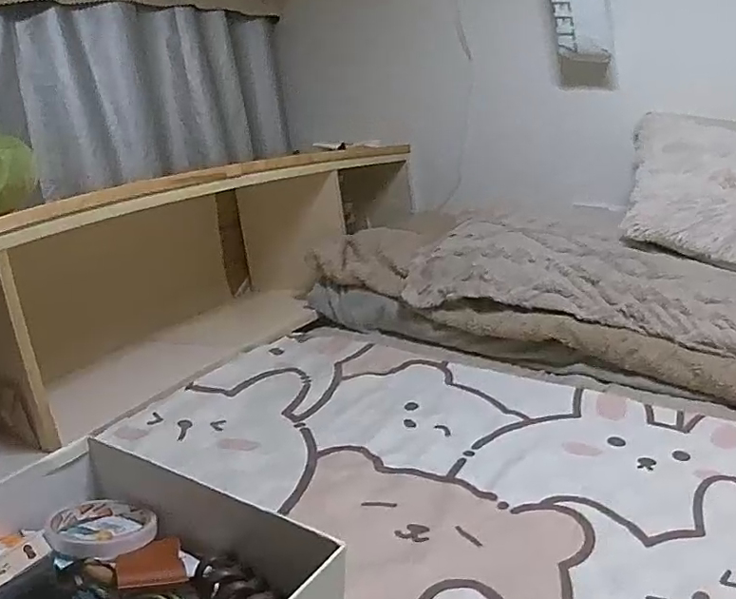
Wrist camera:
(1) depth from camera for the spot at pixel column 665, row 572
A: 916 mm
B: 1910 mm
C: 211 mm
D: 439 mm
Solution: D
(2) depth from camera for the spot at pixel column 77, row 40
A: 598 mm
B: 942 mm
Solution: B
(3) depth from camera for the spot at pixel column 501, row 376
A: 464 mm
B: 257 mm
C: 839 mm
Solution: C
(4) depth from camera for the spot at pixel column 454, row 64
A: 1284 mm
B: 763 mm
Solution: A
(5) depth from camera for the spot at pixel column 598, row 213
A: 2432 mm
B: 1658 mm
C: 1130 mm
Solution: C
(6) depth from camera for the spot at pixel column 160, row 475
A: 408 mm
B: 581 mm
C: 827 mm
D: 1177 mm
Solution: A
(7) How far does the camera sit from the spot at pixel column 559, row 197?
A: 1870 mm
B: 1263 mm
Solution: B
